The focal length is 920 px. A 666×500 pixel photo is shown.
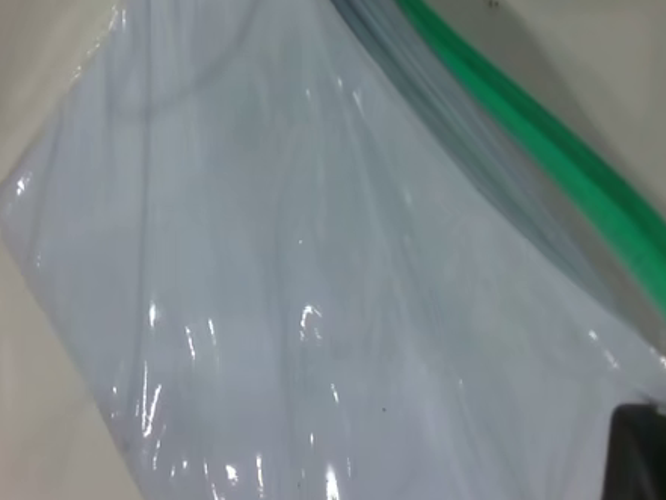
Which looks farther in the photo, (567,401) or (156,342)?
(156,342)

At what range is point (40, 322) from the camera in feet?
1.220

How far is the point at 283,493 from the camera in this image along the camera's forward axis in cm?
26.1

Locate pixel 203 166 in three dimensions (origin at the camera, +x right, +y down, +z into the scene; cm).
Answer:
(-4.2, -2.7, 29.8)

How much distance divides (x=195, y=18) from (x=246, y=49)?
30 mm

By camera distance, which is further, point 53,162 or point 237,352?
point 53,162

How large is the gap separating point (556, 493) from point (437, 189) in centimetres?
8.3

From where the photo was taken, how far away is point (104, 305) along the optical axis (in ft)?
1.037

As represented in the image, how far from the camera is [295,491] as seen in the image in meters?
0.259

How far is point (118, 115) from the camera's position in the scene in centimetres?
32.9

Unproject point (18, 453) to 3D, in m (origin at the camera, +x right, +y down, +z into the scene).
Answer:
(-0.123, 0.080, 0.363)

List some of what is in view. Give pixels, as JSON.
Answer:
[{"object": "green strip", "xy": [564, 169]}]

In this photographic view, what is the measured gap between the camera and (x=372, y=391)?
0.250m

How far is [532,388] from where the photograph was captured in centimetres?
22.9

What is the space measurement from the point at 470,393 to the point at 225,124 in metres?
0.119

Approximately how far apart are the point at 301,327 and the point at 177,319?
1.93 inches

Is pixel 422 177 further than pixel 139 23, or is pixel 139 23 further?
pixel 139 23

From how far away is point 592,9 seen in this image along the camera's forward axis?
27.5 centimetres
